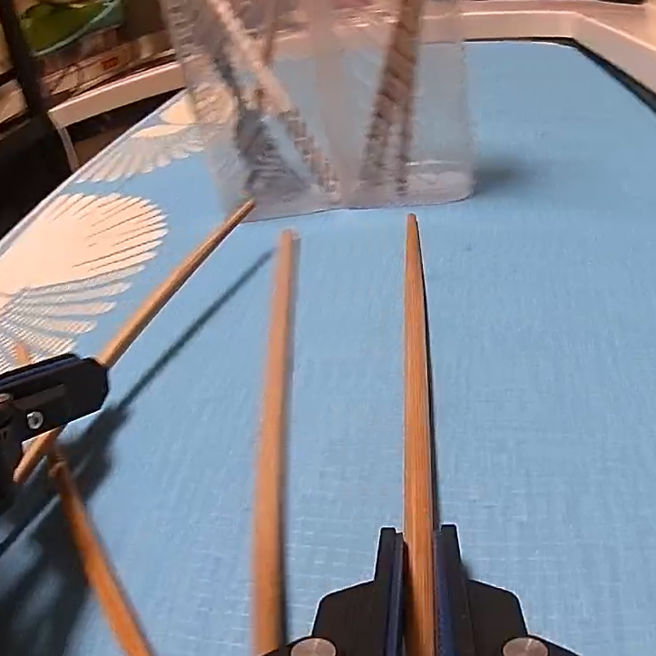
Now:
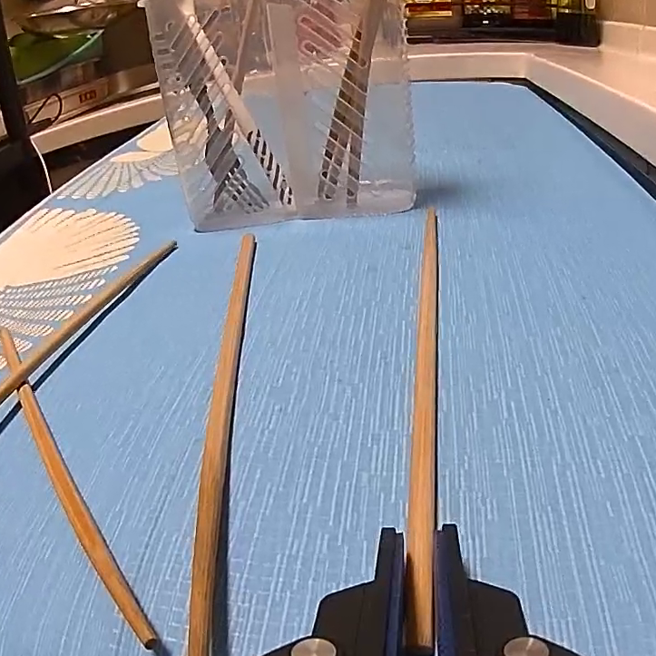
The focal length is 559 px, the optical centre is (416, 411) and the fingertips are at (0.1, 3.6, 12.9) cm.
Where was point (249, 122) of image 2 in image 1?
[283, 100]
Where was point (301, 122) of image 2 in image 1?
[342, 99]
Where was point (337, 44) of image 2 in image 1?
[381, 11]
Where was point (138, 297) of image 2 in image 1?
[171, 312]
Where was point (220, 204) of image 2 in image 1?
[253, 192]
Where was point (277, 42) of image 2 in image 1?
[311, 10]
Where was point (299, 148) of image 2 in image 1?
[341, 128]
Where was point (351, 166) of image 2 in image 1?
[401, 149]
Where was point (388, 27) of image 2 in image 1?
out of view
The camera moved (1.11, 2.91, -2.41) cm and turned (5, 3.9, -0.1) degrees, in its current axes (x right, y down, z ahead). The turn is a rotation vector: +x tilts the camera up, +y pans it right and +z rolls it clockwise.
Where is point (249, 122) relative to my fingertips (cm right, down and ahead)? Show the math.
In image 1: (283, 100)
Lens distortion: too large to triangulate
Depth ≈ 27.4 cm
Right of the camera ≈ -9.4 cm
Down from the camera ≈ -16.3 cm
Offset = (right, down, depth) - fingertips = (-9.4, -16.3, 27.4) - (0.1, 3.6, 12.9) = (-9.5, -19.9, 14.5) cm
Between the fingers? no
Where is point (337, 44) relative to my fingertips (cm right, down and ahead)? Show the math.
In image 1: (381, 11)
Lens distortion: large, but it mostly cancels out here
Without the rotation = (381, 11) rotated by (-5, -3.9, 0.1) degrees = (346, 78)
Parallax in y = 78 - 44 = 34 px
Pixels from centre = 78 - 411 = -333 px
Depth = (focal length · move down - pixels from centre · move ahead) / parallax = (559 · 2.91 - (-333) · (-2.41)) / 34 = (1626.69 - 802.53) / 34 = 824.16 / 34 = 24.2 cm
Right of the camera ≈ -4.1 cm
Down from the camera ≈ -19.0 cm
Offset = (right, down, depth) - fingertips = (-4.1, -19.0, 24.2) - (0.1, 3.6, 12.9) = (-4.2, -22.6, 11.3) cm
Between the fingers? no
